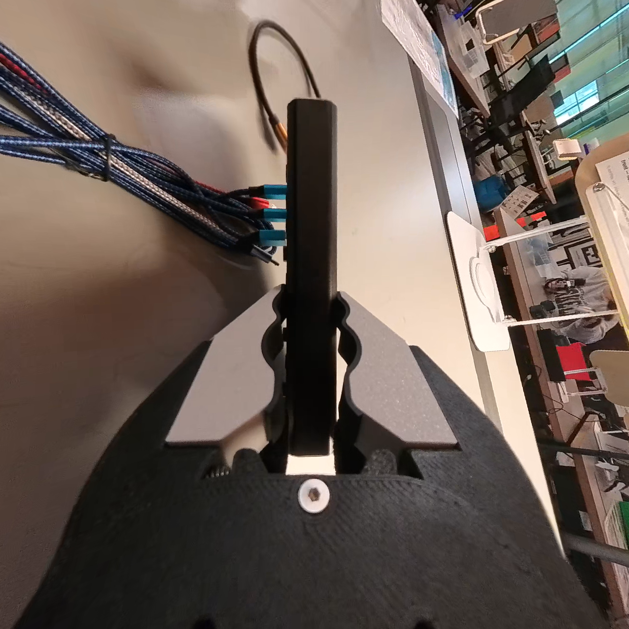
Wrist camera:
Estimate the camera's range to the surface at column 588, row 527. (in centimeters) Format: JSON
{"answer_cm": 118.1}
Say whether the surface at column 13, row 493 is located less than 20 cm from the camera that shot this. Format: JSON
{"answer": true}
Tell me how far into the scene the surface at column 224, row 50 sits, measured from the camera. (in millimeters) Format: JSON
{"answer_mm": 200}
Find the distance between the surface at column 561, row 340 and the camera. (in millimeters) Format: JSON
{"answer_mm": 1370}
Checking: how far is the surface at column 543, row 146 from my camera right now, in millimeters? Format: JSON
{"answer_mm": 3869}
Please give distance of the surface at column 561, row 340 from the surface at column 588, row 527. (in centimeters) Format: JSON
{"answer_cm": 84.2}
